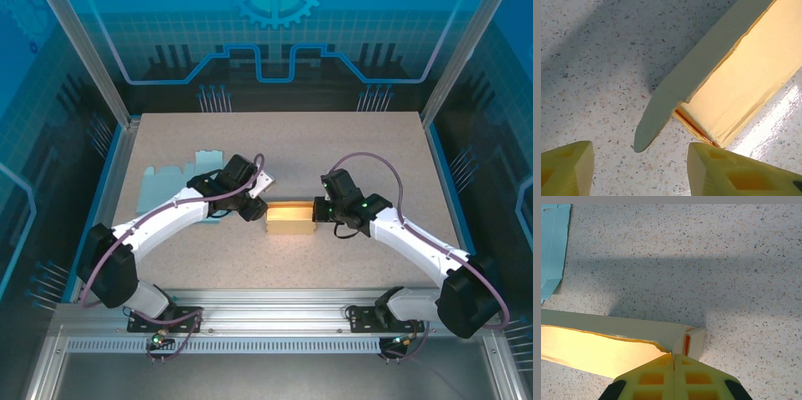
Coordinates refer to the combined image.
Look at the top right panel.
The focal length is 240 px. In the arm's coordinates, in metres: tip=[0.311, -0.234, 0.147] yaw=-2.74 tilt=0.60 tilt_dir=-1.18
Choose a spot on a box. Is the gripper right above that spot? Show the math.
Box: pixel (773, 59)
Going straight down, the gripper lands at: (639, 119)
Offset right in the image ~ 0.068 m
Offset up in the image ~ 0.041 m
Image right, in the arm's axes = (cos(yaw), sin(yaw)) = (cos(-2.74), sin(-2.74)) = (-0.920, -0.391)
Image up, in the arm's axes = (-sin(yaw), cos(yaw)) = (0.391, -0.920)
Move = offset right * image right + offset up * image up = 0.068 * (-0.920, -0.391) + 0.041 * (0.391, -0.920) = (-0.047, -0.064) m
New position = tip + move = (0.311, -0.234) + (-0.047, -0.064) = (0.264, -0.298) m
Length of the move = sqrt((-0.047)**2 + (-0.064)**2) = 0.079 m
Lined up (within 0.02 m)? 0.079 >= 0.02, so no
